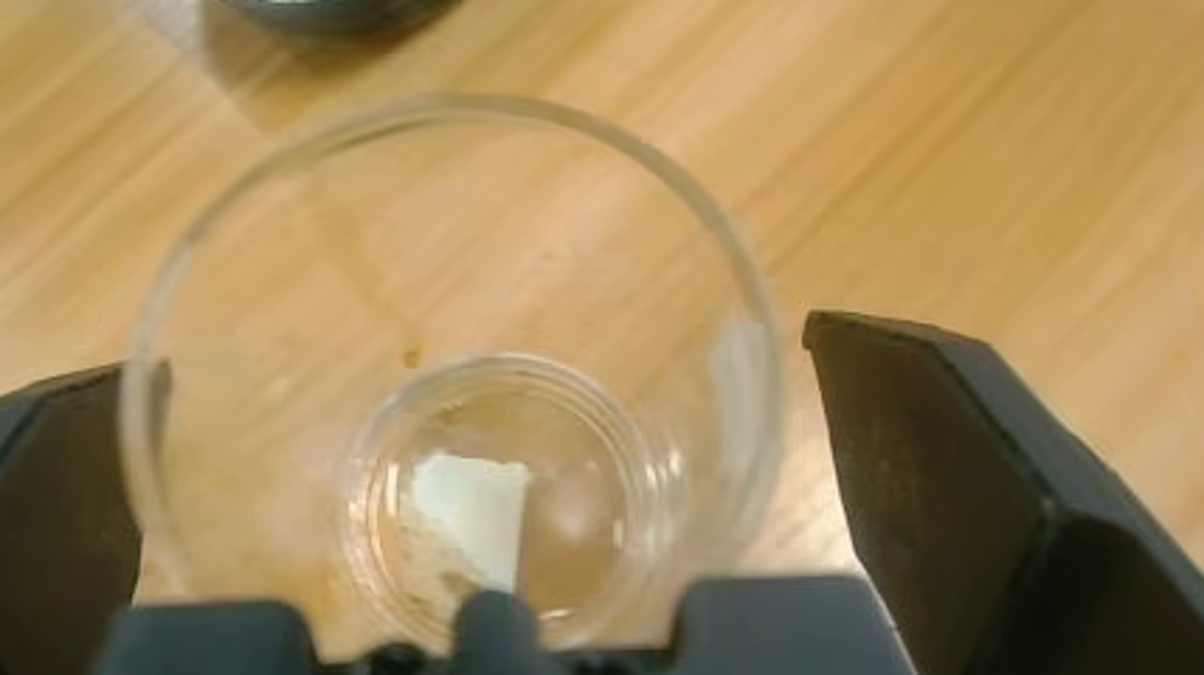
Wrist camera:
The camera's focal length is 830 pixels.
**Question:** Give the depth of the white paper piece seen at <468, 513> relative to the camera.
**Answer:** 16.1cm

